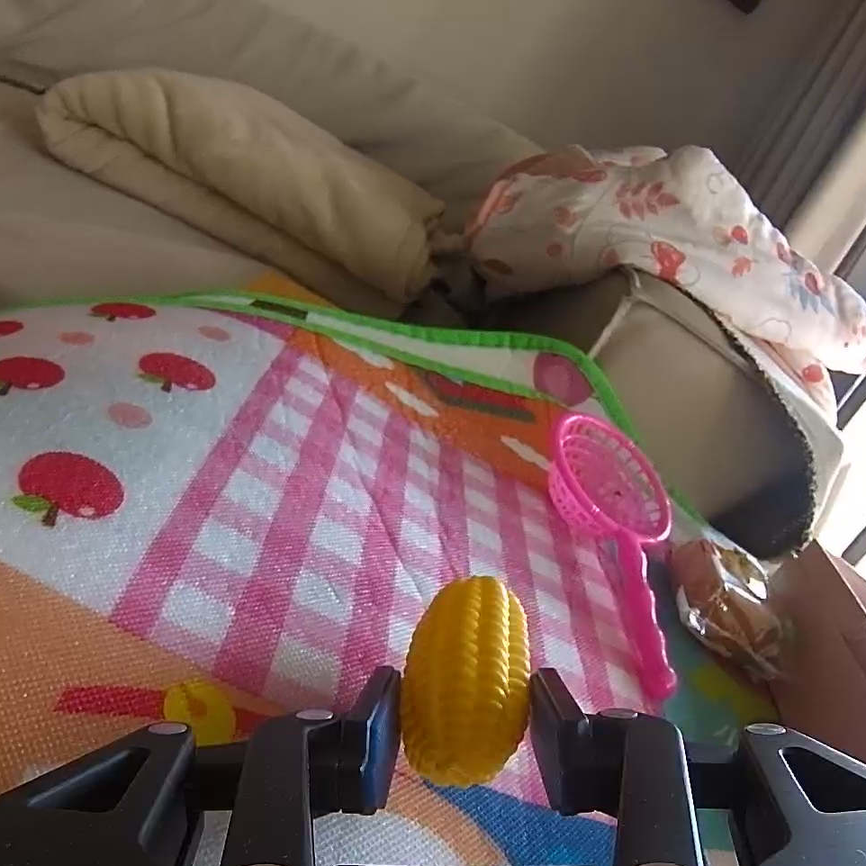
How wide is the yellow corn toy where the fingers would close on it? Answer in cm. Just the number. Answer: 2.5
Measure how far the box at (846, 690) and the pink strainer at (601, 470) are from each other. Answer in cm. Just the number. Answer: 17.4
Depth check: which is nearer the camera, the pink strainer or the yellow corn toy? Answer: yellow corn toy
